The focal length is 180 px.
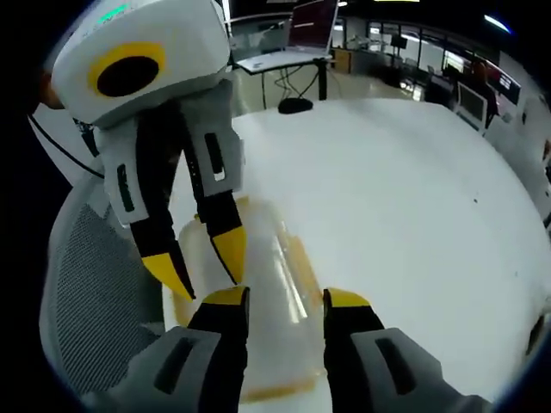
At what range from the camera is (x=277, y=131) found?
398 millimetres

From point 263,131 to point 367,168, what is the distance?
25.0 centimetres

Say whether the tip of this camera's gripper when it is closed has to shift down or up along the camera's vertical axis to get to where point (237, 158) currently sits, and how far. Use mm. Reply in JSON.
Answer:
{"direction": "up", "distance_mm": 84}

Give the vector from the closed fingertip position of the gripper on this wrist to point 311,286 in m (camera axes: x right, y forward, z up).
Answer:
(0.020, 0.063, -0.031)

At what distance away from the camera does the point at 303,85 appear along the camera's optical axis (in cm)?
260.1

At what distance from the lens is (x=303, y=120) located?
0.42 metres

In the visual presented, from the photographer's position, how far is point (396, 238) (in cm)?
20.9

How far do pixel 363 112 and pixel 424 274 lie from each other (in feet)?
1.50

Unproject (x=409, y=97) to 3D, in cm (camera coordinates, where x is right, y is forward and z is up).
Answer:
(254.4, 249.7, 225.4)

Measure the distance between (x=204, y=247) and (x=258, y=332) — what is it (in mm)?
134

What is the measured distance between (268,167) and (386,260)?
24.1cm

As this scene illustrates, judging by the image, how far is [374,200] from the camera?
0.25 metres

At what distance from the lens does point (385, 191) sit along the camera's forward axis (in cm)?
25.9

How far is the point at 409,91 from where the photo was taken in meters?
2.79

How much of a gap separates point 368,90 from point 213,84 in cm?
371.0

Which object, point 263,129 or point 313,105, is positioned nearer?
point 263,129

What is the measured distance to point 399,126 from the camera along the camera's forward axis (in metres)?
0.39

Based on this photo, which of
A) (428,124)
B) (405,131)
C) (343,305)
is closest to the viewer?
(343,305)

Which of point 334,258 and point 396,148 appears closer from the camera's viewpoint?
point 334,258

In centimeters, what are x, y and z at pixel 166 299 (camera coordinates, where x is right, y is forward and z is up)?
(-15.9, 18.9, -12.3)

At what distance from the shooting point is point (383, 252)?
0.20 metres

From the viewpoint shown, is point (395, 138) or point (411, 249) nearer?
point (411, 249)

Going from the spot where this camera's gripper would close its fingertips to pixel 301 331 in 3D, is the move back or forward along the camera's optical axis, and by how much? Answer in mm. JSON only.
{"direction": "forward", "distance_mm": 33}

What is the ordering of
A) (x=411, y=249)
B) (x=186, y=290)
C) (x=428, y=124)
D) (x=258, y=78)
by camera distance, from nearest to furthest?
(x=186, y=290), (x=411, y=249), (x=428, y=124), (x=258, y=78)

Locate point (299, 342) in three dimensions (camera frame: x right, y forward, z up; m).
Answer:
(0.017, 0.153, -0.139)

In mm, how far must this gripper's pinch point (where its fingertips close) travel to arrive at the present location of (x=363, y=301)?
56

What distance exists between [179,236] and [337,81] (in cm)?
413.1
